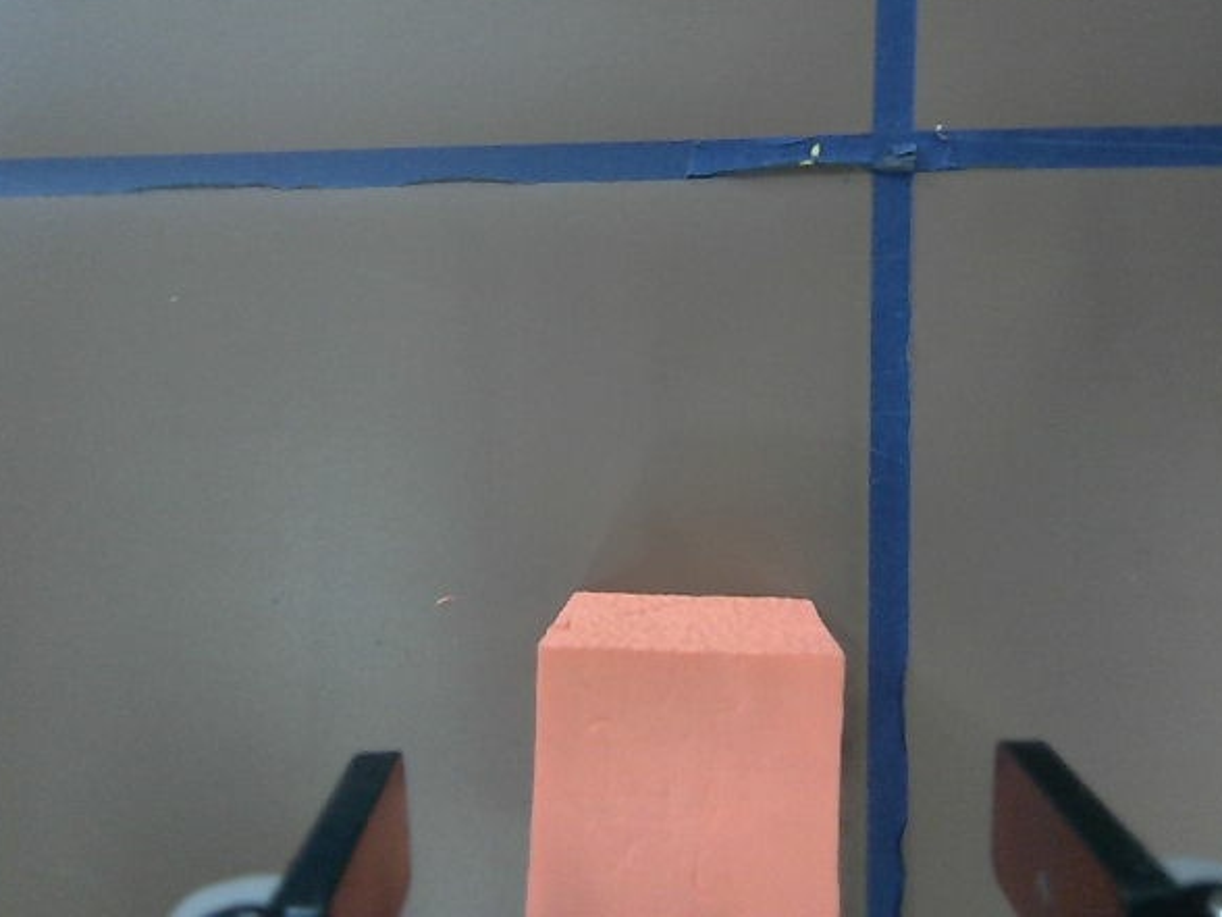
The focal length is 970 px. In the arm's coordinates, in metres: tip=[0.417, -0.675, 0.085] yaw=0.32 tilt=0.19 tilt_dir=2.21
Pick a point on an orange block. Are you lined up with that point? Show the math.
Orange block: pixel (688, 724)
Spot straight below the gripper: (693, 733)
Offset right in the image ≈ -0.001 m
Offset up in the image ≈ 0.001 m
Image right, in the arm's axes = (cos(yaw), sin(yaw)) = (cos(0.32), sin(0.32)) = (0.949, 0.315)
Image up, in the arm's axes = (-sin(yaw), cos(yaw)) = (-0.315, 0.949)
Move = offset right × image right + offset up × image up = -0.001 × (0.949, 0.315) + 0.001 × (-0.315, 0.949) = (-0.001, 0.001) m
Goal = tip + move = (0.417, -0.675) + (-0.001, 0.001) = (0.416, -0.674) m
Distance to move = √((-0.001)² + 0.001²) = 0.001 m
Lined up (within 0.02 m)? 0.001 < 0.02, so yes
